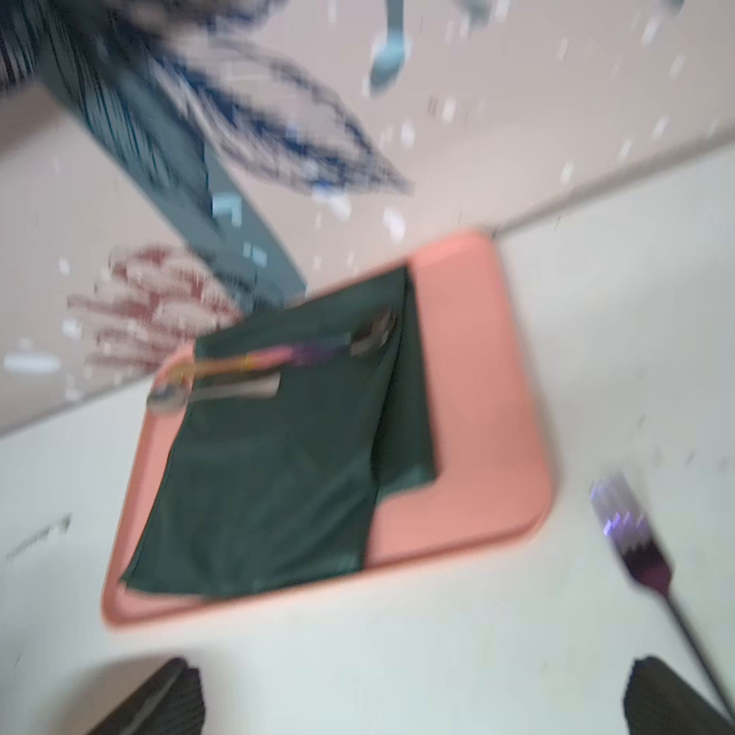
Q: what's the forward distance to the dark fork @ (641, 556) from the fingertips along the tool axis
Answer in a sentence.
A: The remaining forward travel before the fingers are even with the dark fork @ (641, 556) is 141 mm.
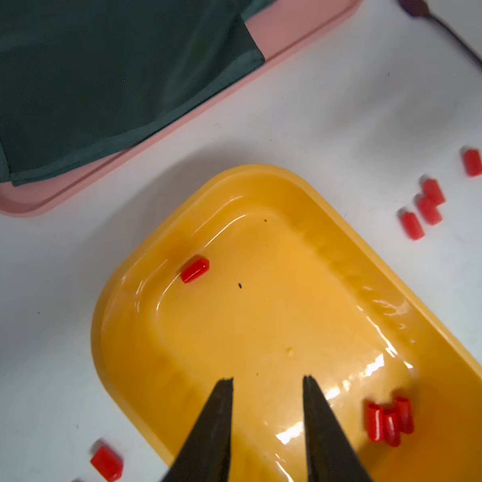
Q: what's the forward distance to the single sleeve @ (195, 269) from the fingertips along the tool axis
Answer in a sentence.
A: The remaining forward travel before the fingers are even with the single sleeve @ (195, 269) is 117 mm.
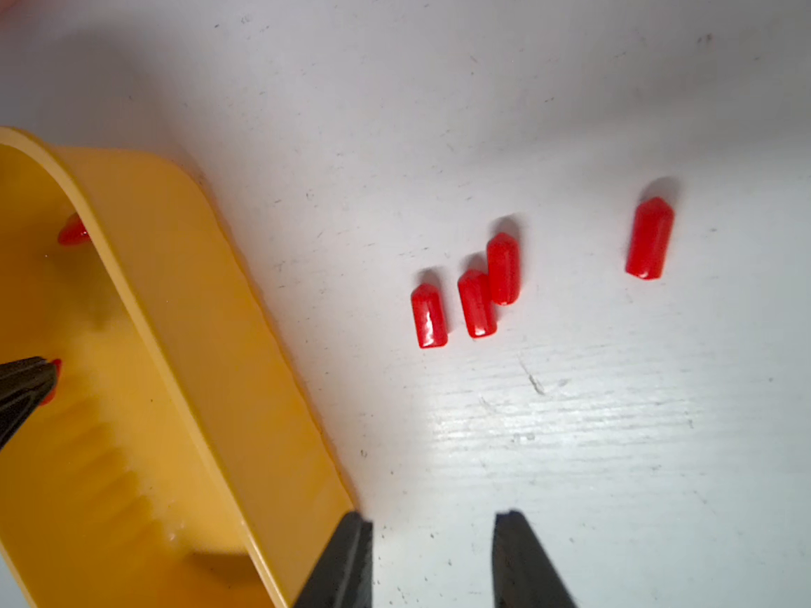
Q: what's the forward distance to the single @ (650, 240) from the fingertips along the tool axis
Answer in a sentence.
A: The remaining forward travel before the fingers are even with the single @ (650, 240) is 77 mm.
